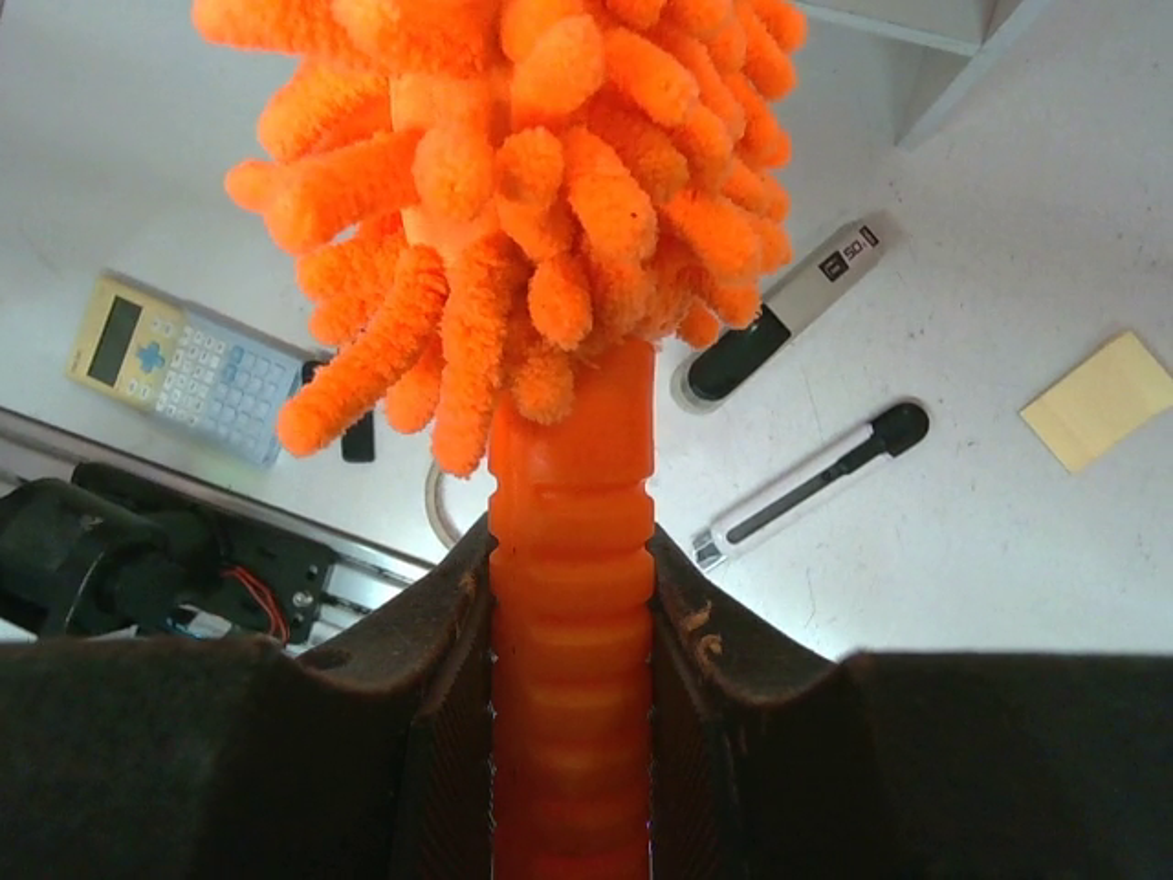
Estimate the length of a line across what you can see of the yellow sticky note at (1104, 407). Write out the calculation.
True span ≈ 5.4 cm
Edge pixels: (1072, 367), (1127, 435)
Span in the image = √((1127 - 1072)² + (435 - 367)²) = 87 px
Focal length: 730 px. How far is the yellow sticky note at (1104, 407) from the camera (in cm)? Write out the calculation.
Depth = focal length × true span / span in the image = 730 × 5.4 / 87 = 45.3 cm
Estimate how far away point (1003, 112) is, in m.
0.442
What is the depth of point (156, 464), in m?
0.514
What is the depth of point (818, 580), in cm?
46.4
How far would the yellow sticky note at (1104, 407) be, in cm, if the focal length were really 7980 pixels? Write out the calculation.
Depth = focal length × true span / span in the image = 7980 × 5.4 / 87 = 495.3 cm
